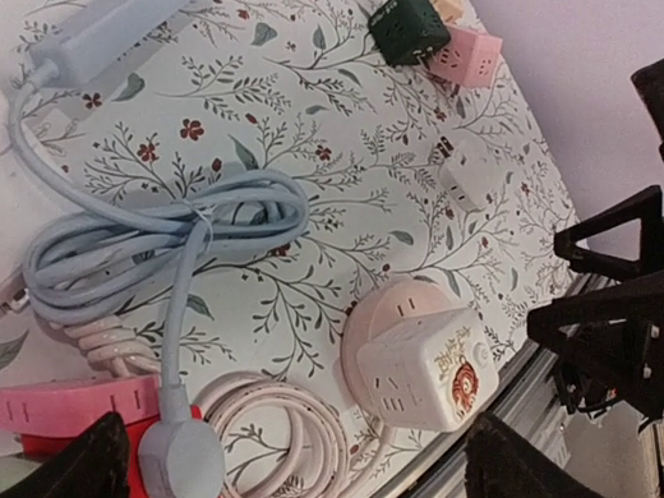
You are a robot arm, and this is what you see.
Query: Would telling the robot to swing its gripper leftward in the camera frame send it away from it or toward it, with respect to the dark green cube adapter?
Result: away from it
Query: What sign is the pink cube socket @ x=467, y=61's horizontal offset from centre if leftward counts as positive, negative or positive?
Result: negative
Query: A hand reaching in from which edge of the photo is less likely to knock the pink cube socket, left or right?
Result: left
